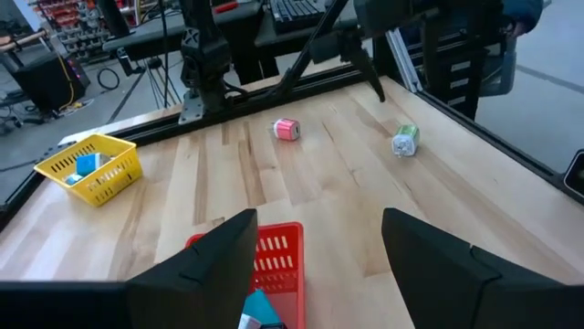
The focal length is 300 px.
The point at (558, 255) is at a depth of 0.251 m.
The teal block at (260, 307) is at a depth of 0.249 m.
The point at (140, 241) is at a depth of 0.373 m.
The point at (502, 253) is at a depth of 0.263 m.
The point at (434, 89) is at a depth of 0.643 m.
